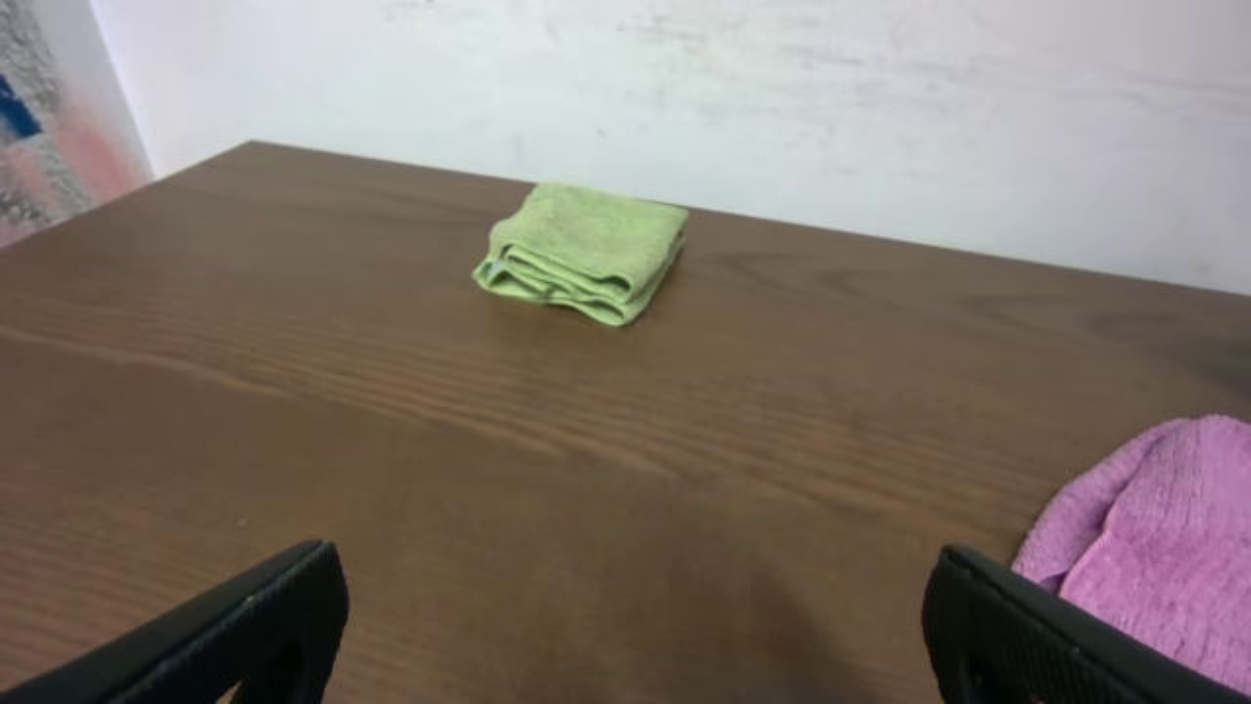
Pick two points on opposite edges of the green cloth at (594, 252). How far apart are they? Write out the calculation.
Physical size ≈ 13.0 cm
Endpoints: (494, 225), (664, 271)
Apparent size = sqrt((664 - 494)^2 + (271 - 225)^2) = 176 px
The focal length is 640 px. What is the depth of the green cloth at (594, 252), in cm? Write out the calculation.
Distance from the camera = focal length * physical size / apparent size = 640 * 13.0 / 176 = 47.3 cm
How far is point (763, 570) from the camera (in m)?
0.287
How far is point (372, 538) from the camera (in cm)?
28.5
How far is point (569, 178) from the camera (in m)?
0.663
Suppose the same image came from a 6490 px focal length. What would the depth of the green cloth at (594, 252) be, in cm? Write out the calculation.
Distance from the camera = focal length * physical size / apparent size = 6490 * 13.0 / 176 = 479.4 cm
